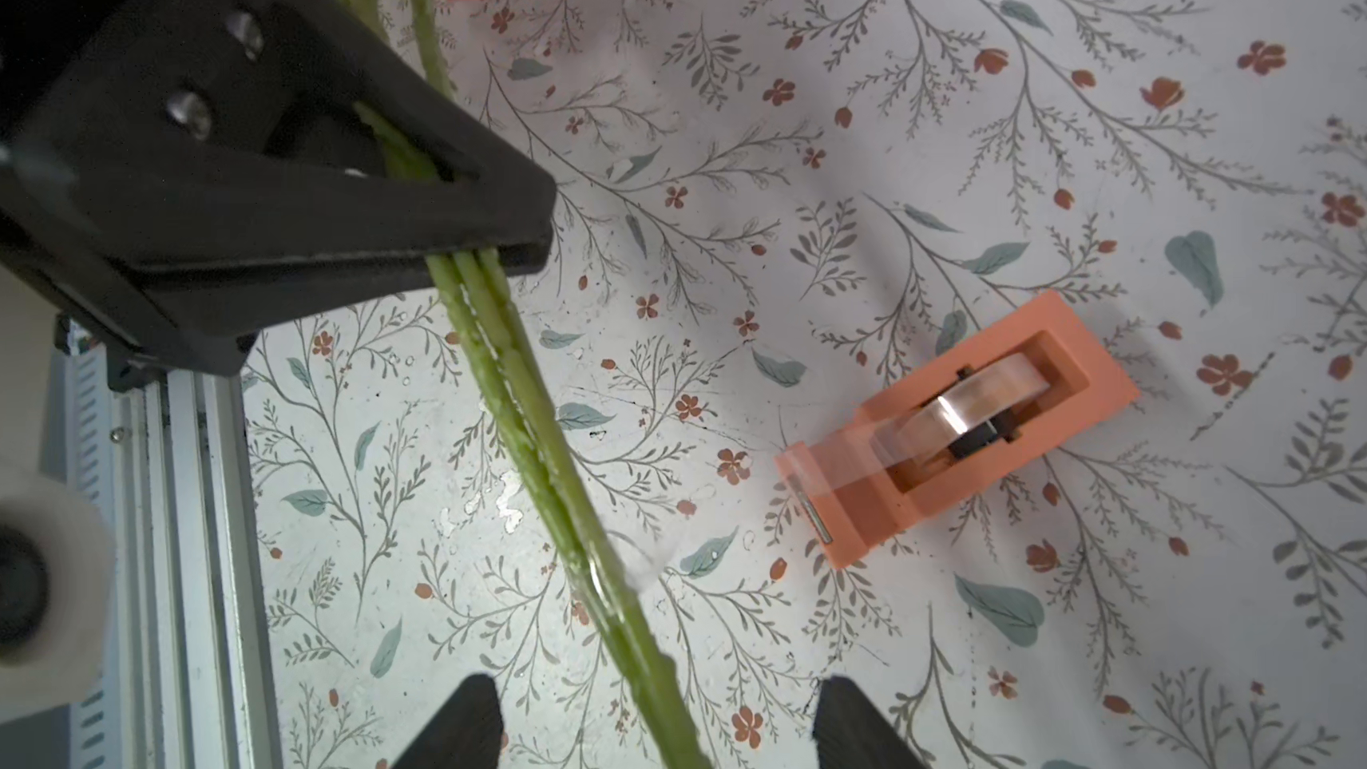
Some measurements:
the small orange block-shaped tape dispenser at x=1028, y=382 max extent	11.2 centimetres
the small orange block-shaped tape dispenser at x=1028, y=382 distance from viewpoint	17.2 centimetres
